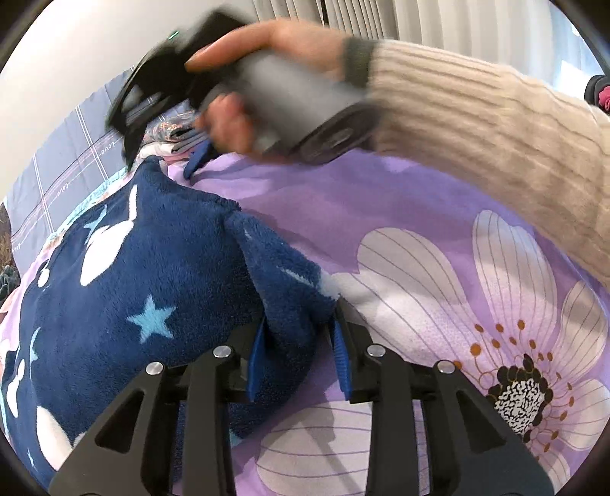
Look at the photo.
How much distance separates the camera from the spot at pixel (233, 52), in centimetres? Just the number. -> 8.5
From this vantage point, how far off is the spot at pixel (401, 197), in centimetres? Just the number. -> 14.7
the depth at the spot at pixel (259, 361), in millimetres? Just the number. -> 85
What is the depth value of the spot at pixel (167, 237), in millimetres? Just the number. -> 117
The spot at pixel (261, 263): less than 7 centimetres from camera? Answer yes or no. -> no
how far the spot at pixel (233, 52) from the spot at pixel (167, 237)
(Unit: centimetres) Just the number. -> 10.7
